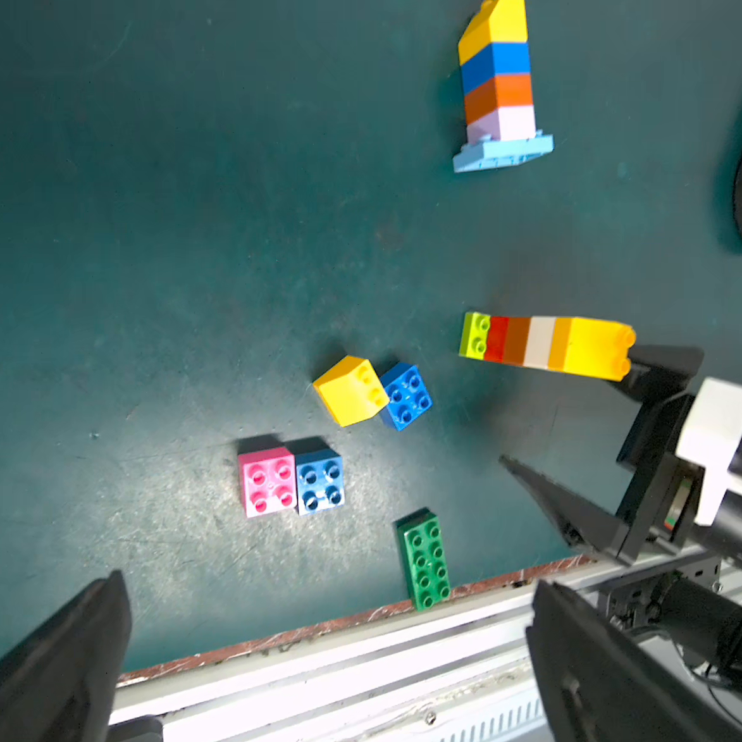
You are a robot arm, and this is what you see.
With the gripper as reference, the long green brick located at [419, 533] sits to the right.
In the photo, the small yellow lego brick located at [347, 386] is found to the right of the gripper.
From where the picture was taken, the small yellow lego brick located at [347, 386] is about 10.3 inches away.
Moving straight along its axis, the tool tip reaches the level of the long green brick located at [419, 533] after 6.6 inches.
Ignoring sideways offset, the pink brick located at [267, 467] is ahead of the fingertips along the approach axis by 5.5 inches.
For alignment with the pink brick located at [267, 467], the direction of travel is left.
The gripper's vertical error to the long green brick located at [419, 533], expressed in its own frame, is 6.1 inches down.
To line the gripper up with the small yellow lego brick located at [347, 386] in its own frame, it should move 0.4 inches right and 1.5 inches down.
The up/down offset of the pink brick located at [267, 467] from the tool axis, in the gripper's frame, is 3.0 inches down.
